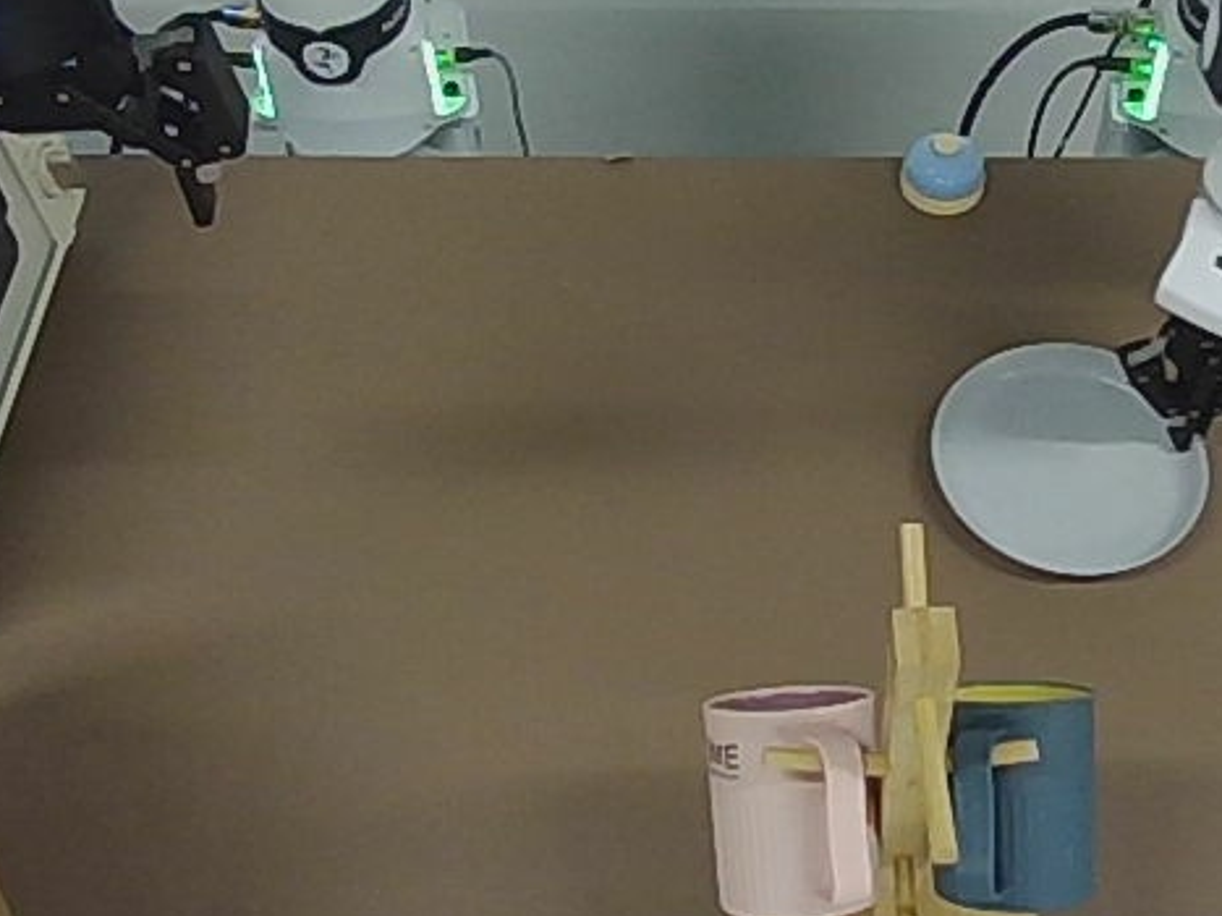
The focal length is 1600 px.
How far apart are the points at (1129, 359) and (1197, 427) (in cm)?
8.8
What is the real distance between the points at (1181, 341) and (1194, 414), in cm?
7.7
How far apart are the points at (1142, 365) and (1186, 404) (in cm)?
5.5
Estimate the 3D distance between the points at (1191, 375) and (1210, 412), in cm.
4.5
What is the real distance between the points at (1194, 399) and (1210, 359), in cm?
4.0
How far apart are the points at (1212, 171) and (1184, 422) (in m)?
0.216
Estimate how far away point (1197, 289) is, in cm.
89.5
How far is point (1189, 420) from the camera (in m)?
1.058
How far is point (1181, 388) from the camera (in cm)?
105.9
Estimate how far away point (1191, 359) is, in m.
1.009
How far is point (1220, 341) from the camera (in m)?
0.968
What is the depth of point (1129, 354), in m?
1.019
